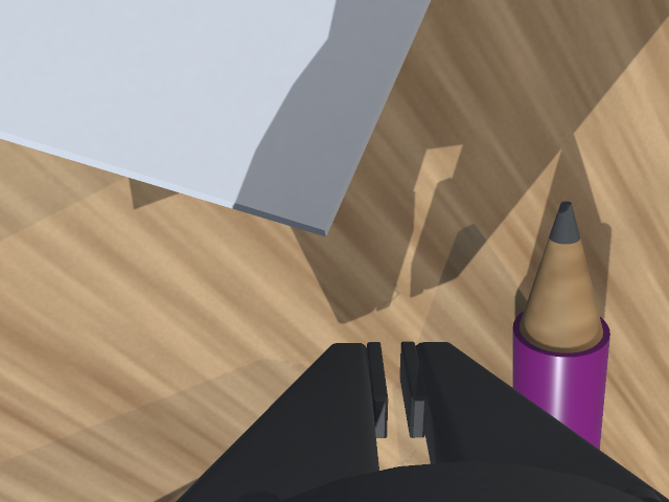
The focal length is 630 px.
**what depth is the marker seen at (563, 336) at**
around 118 millimeters

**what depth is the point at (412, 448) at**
around 140 millimeters

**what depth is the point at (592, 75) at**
around 114 millimeters

